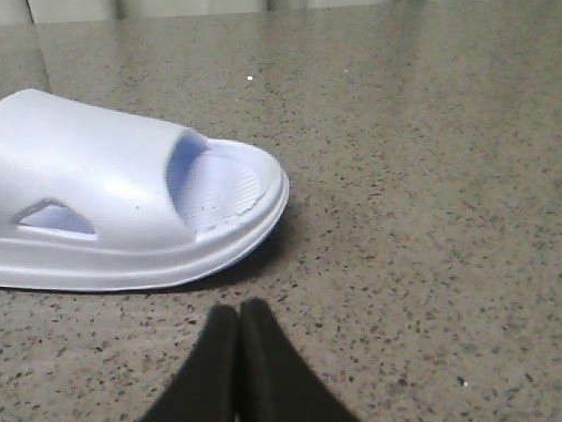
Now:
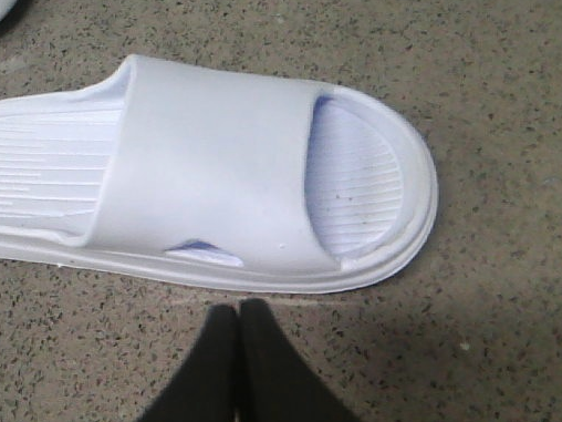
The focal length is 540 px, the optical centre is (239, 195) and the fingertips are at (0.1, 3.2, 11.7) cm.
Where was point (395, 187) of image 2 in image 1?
[252, 192]
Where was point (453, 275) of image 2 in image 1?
[308, 274]
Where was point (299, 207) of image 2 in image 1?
[159, 180]
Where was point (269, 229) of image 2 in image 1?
[126, 193]
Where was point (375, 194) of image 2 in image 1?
[236, 200]
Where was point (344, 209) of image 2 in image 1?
[207, 215]
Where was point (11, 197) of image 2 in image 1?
out of view
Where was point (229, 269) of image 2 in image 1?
[82, 248]
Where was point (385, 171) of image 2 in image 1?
[246, 185]
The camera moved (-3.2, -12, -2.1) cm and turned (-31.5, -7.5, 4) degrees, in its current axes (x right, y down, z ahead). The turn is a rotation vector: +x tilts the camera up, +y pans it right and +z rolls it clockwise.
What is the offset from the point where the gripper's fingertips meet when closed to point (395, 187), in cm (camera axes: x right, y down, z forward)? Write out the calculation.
Same point in image 1: (252, 192)
Lens distortion: small
With the camera's turn undone = (252, 192) rotated by (31.5, 7.5, -4) degrees = (322, -147)
Shift in y = -147 - 187 = -334 px
Pixels from centre = -147 - 195 = -342 px
Depth = (focal length * move down - pixels from centre * move ahead) / shift = (540 * (-12) - (-342) * (-2.1)) / (-334) = (-6480 - 718.2) / (-334) = -7198.2 / (-334) = 21.6 cm
Right of the camera = (x - centre x) * depth / focal length = (395 - 239) * 21.6 / 540 = 6.2 cm
Down from the camera = (y - centre y) * depth / focal length = (187 - 195) * 21.6 / 540 = -0.3 cm
From the fingertips = (right, down, depth) - fingertips = (6.2, -0.3, 21.6) - (0.1, 3.2, 11.7) = (6.1, -3.5, 9.9) cm
Would the fingertips close on that exact spot? no
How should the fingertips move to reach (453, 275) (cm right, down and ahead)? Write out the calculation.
Same point in image 1: (308, 274)
Lens distortion: small
With the camera's turn undone = (308, 274) rotated by (31.5, 7.5, -4) degrees = (387, -47)
Shift in y = -47 - 275 = -322 px
Pixels from centre = -47 - 195 = -242 px
Depth = (focal length * move down - pixels from centre * move ahead) / shift = (540 * (-12) - (-242) * (-2.1)) / (-322) = (-6480 - 508.2) / (-322) = -6988.2 / (-322) = 21.7 cm
Right of the camera = (x - centre x) * depth / focal length = (453 - 239) * 21.7 / 540 = 8.6 cm
Down from the camera = (y - centre y) * depth / focal length = (275 - 195) * 21.7 / 540 = 3.2 cm
From the fingertips = (right, down, depth) - fingertips = (8.6, 3.2, 21.7) - (0.1, 3.2, 11.7) = (8.5, 0.0, 10.0) cm
Would the fingertips close on that exact spot? no
